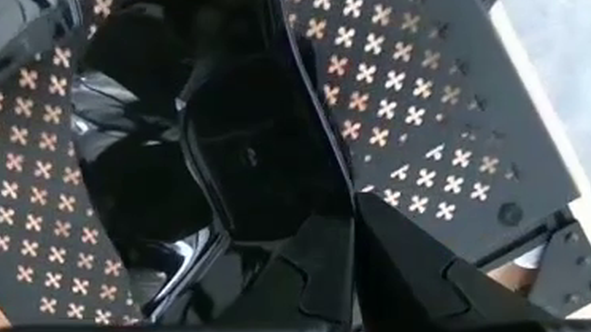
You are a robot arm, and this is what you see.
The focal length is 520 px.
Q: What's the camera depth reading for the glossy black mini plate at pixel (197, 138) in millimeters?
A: Approximately 122 millimetres
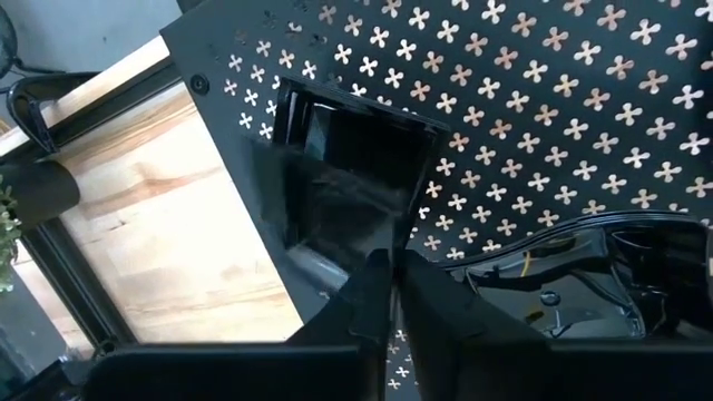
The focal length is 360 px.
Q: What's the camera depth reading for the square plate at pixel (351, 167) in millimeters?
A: Approximately 136 millimetres
